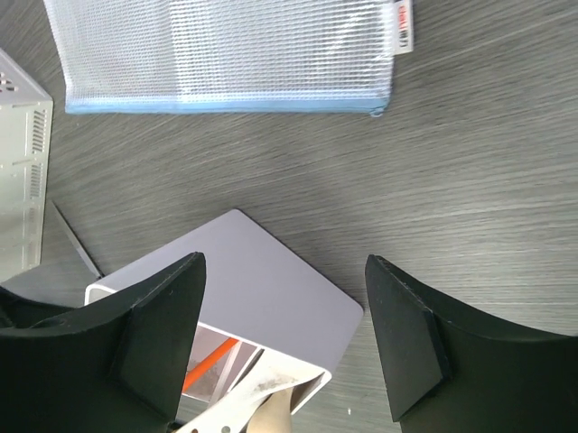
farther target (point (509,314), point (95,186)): point (95,186)
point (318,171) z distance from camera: 25.5 centimetres
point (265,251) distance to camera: 27.8 centimetres
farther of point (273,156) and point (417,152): point (273,156)
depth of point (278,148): 26.4 centimetres
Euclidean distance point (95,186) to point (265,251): 24.9 centimetres
